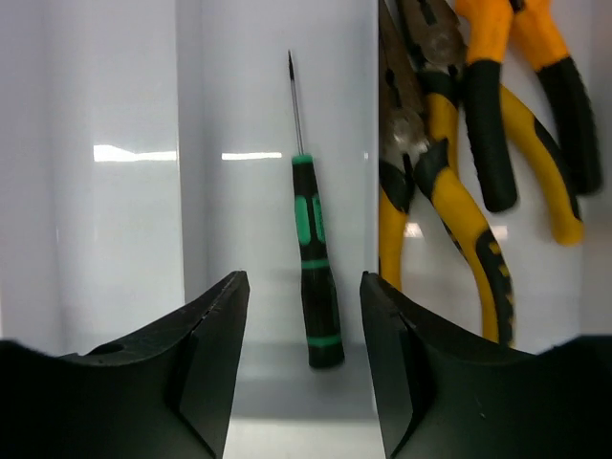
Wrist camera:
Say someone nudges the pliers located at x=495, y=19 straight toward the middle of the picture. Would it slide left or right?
Left

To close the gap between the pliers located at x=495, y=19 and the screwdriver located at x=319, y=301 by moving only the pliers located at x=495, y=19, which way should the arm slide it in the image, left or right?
Left

